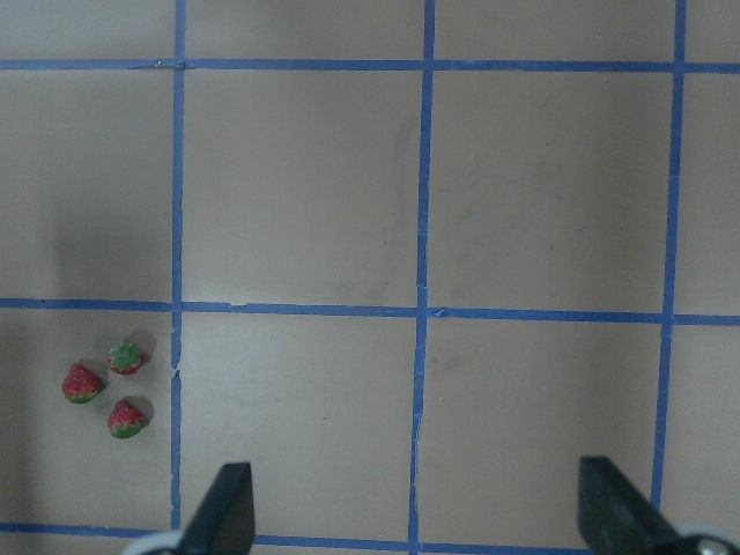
Give the depth of pixel <661, 229> relative to the camera. (Unit: millimetres) Just the number.

515

Pixel <644, 123> is how far from the camera (millimetres)? Just the number.

510

Would you say pixel <623, 385> sits under 900 millimeters away from the camera? Reply YES or NO.

YES

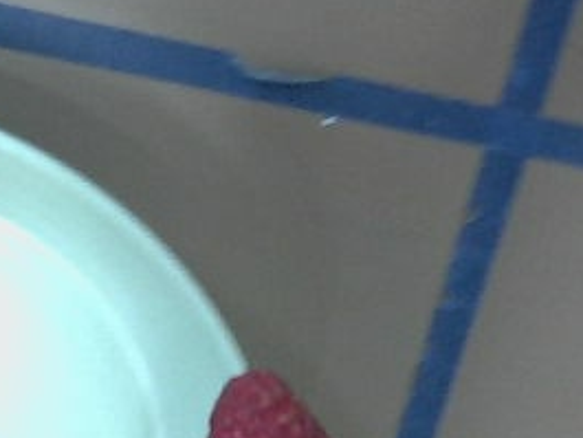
Give the depth of pixel <295, 159> relative to the camera. (Unit: millimetres) Just the number.

236

Pixel <232, 45> is how far from the camera (millimetres)? Just the number.

226

Would you say pixel <568, 276> sits under 400 millimeters away from the camera? Reply YES or NO.

YES

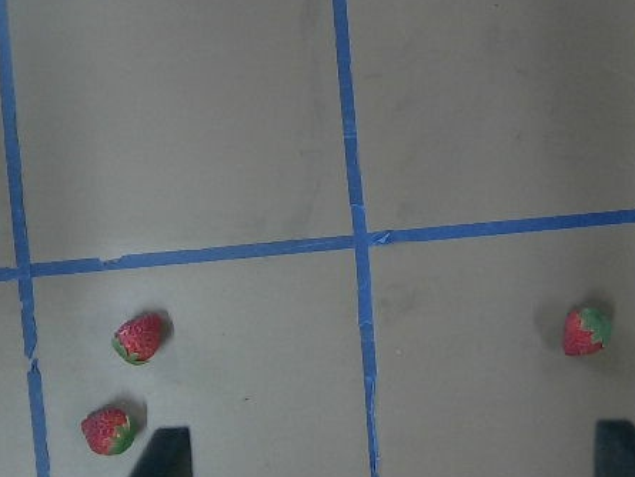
Give the depth of pixel <417, 96> relative to the camera. (Unit: millimetres) Just the number.

482

Pixel <30, 440> is how far from the camera (millimetres)? Just the number.

499

Would you say pixel <54, 167> sits under 200 millimeters away from the camera? Reply YES or NO.

NO

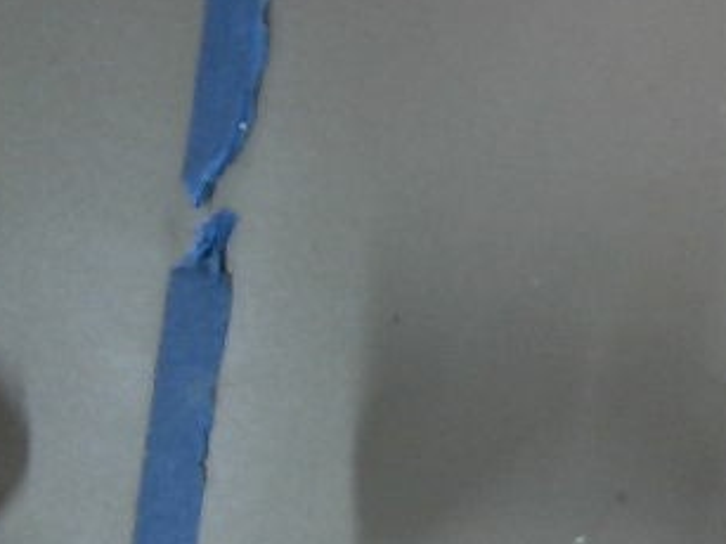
Give the depth of pixel <114, 124> relative to the camera. (Unit: millimetres) Just the number.

164

Pixel <143, 424> is how far from the camera (millimetres)? Just the number.

172

Would you say pixel <616, 88> sits under 200 millimeters away from the camera? Reply YES or NO.

YES

